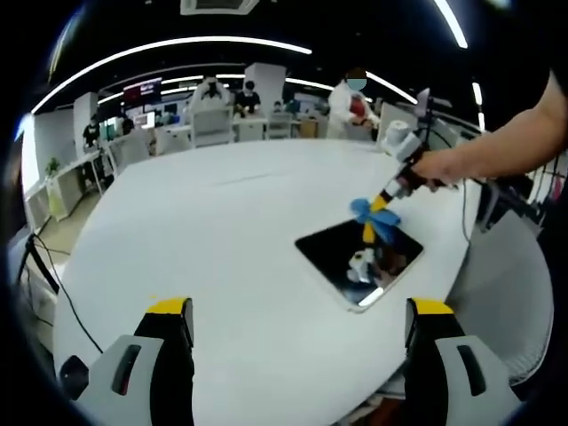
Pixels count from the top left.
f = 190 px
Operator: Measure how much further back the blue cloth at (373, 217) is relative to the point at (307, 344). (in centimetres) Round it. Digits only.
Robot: 21
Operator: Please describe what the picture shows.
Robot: The picture shows a wide-angle view of an office-like room in which a person's arm extends from the right, holding a gripping device over a dark tray with items in it, while people are visible in the background.
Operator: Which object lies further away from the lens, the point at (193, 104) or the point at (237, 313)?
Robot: point at (193, 104)
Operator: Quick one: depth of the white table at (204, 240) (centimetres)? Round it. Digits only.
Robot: 32
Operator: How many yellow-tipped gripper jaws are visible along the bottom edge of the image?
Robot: There are two yellow-tipped gripper jaws along the bottom edge.
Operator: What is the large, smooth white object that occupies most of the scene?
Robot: The large, smooth white object is a table.
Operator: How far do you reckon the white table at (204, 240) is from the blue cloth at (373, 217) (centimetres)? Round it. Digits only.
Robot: 35
